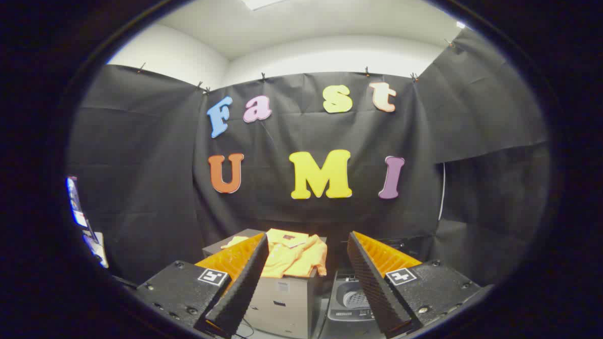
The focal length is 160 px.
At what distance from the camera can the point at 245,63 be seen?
1220mm

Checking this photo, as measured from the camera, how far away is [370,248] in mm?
99

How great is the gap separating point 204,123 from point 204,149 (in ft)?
0.809

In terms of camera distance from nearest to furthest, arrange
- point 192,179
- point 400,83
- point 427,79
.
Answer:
point 427,79 < point 400,83 < point 192,179

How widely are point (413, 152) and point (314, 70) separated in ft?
3.118

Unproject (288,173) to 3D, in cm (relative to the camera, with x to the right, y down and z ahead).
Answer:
(-7.2, 2.8, 92.1)

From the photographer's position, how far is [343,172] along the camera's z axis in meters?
0.848

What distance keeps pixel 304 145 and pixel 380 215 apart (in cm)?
62.6

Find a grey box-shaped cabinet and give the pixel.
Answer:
(285,305)

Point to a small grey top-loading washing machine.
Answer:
[348,303]

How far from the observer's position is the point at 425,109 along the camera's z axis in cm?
71.0

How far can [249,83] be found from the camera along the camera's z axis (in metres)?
1.008

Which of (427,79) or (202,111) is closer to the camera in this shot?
(427,79)

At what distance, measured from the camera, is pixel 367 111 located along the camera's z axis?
2.674 feet

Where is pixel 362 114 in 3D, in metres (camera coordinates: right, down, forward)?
(0.338, -0.361, 0.826)

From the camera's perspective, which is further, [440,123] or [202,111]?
[202,111]

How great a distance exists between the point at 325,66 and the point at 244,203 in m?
1.266

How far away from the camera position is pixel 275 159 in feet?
3.066

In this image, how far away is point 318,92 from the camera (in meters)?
0.887
